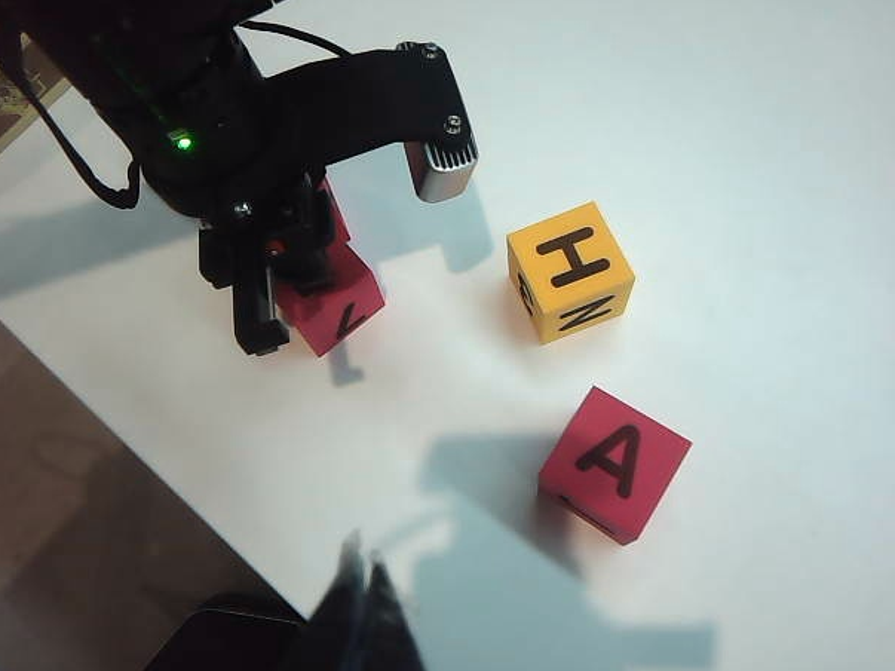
(1) How much more forward travel do the fingers need to be level with the yellow block seen at [570, 272]?
[A] 3.3 inches
[B] 5.7 inches
[C] 9.7 inches
Solution: [C]
(2) am I lined up on the yellow block seen at [570, 272] to within 2 inches
[A] No
[B] Yes
Solution: [A]
